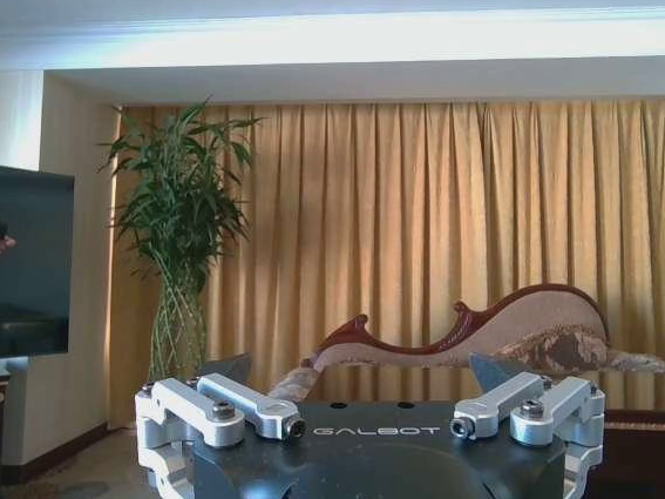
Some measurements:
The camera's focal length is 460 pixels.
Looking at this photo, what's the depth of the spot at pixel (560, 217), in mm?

approximately 3140 millimeters

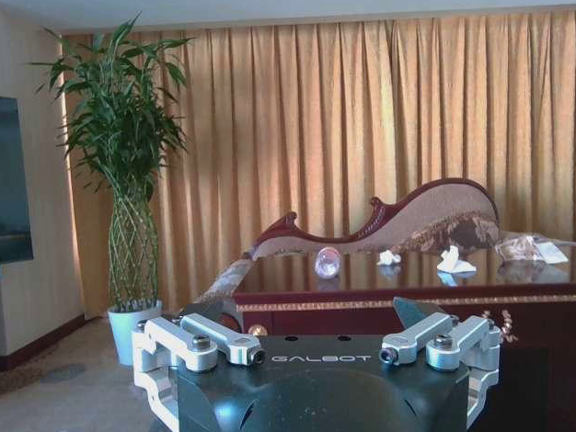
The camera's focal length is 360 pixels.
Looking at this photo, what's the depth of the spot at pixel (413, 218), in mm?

approximately 2343 millimeters

